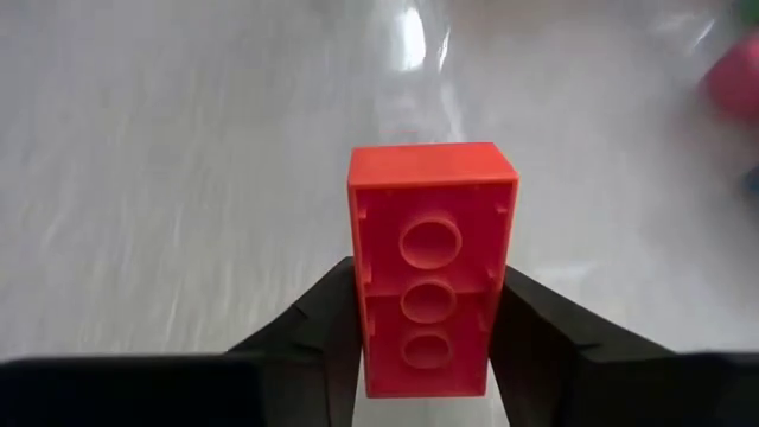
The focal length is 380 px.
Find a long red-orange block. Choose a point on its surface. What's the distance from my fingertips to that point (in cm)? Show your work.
Where the fingertips would meet: pixel (416, 278), depth ~ 10.9 cm
Long red-orange block: pixel (431, 191), depth ~ 7.6 cm
Forward = object depth - fingertip depth = 7.6 - 10.9 = -3.3 cm
Right of the fingertips ~ 0.0 cm
Down from the fingertips ~ -2.3 cm
Total distance = sqrt(forward**2 + right**2 + down**2) = sqrt((-3.3)**2 + 0.0**2 + (-2.3)**2) = 4.0 cm
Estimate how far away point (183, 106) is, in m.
0.257
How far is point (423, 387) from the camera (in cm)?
10.0
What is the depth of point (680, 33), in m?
0.247
